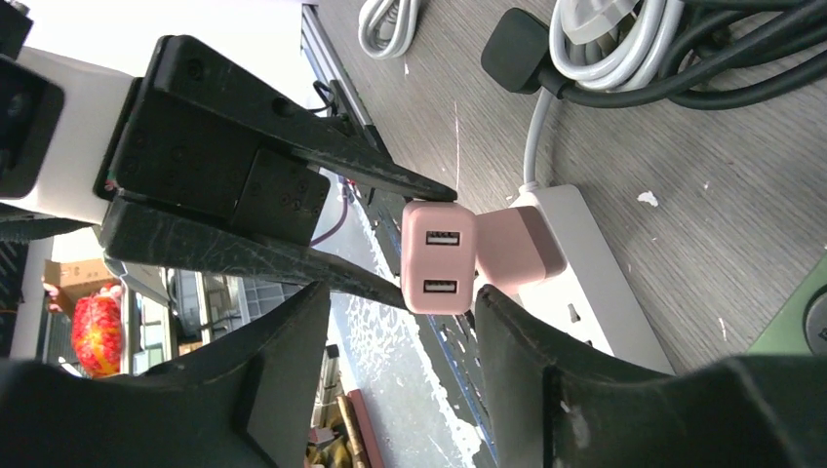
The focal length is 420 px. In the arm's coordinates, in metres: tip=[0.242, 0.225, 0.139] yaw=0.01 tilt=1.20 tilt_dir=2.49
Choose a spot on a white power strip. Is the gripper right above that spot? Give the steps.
White power strip: at (584, 301)
Where the gripper would land: (456, 279)
Offset right in the picture ≈ -0.006 m, after correcting for the viewing angle (in raw pixels, the point is right of the landing spot)
Offset up in the picture ≈ -0.027 m
Picture right, in the arm's axes = (cos(yaw), sin(yaw)) = (cos(0.01), sin(0.01)) = (1.000, 0.010)
Picture up, in the arm's axes = (-sin(yaw), cos(yaw)) = (-0.010, 1.000)
Move = offset right * picture right + offset up * picture up = -0.006 * (1.000, 0.010) + (-0.027) * (-0.010, 1.000) = (-0.006, -0.027) m
Target = tip + move = (0.242, 0.225) + (-0.006, -0.027) = (0.236, 0.198) m
Distance to move = sqrt((-0.006)^2 + (-0.027)^2) = 0.028 m
Lined up (within 0.02 m)? 0.028 >= 0.02, so no
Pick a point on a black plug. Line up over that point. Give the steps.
Black plug: at (518, 65)
Where the gripper would land: (456, 279)
Offset right in the picture ≈ -0.056 m, after correcting for the viewing angle (in raw pixels, the point is right of the landing spot)
Offset up in the picture ≈ 0.087 m
Picture right, in the arm's axes = (cos(yaw), sin(yaw)) = (cos(0.01), sin(0.01)) = (1.000, 0.010)
Picture up, in the arm's axes = (-sin(yaw), cos(yaw)) = (-0.010, 1.000)
Move = offset right * picture right + offset up * picture up = -0.056 * (1.000, 0.010) + 0.087 * (-0.010, 1.000) = (-0.057, 0.086) m
Target = tip + move = (0.242, 0.225) + (-0.057, 0.086) = (0.185, 0.311) m
Distance to move = sqrt((-0.057)^2 + 0.086^2) = 0.103 m
Lined up to begin with (within 0.02 m)? 0.103 >= 0.02, so no
